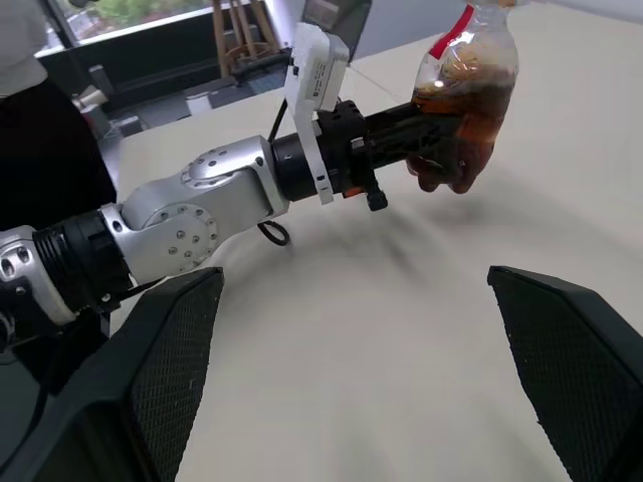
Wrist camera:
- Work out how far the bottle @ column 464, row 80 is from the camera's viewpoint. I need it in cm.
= 26.0
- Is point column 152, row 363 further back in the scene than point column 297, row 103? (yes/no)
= no
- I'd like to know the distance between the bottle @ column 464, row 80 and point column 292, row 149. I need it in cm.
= 12.4
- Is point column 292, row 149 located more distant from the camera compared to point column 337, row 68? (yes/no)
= yes
